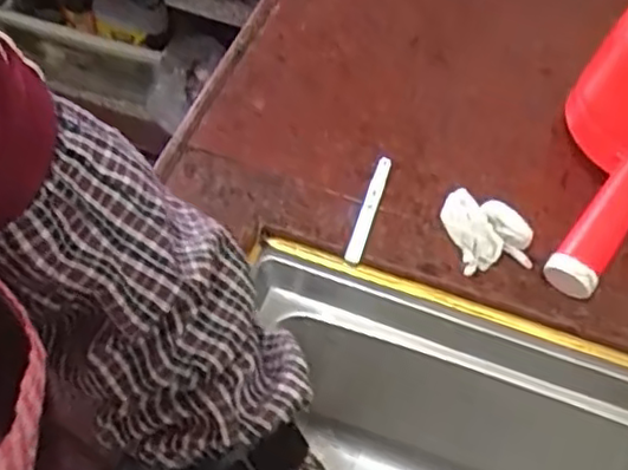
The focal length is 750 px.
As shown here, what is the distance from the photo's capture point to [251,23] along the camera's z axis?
728mm

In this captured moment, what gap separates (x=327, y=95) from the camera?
2.236ft

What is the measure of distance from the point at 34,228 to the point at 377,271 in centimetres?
31.7

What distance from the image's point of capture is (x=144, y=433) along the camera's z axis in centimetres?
36.2

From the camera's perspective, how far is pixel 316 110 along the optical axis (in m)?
0.665

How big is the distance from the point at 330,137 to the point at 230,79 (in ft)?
0.344

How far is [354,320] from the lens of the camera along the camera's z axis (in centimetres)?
57.4

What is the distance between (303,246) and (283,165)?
0.084m

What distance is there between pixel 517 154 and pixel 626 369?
0.665 feet

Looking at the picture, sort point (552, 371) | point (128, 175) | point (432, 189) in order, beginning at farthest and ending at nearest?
point (432, 189) → point (552, 371) → point (128, 175)

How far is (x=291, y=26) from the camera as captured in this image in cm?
74.0

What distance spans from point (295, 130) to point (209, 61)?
117.1cm

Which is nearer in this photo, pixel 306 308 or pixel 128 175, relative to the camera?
pixel 128 175

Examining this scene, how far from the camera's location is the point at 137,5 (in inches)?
61.22

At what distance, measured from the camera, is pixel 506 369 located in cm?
55.4

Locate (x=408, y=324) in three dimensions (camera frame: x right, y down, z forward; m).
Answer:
(0.071, 0.067, 0.563)

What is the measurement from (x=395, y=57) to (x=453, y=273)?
0.901 ft

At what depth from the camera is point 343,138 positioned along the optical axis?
2.106 ft

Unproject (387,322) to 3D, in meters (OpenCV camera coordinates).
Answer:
(0.055, 0.066, 0.567)

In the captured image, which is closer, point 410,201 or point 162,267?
point 162,267

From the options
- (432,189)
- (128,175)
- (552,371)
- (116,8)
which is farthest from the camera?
(116,8)

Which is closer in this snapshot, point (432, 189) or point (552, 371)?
point (552, 371)

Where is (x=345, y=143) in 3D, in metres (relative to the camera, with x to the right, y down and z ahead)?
(0.027, -0.078, 0.640)
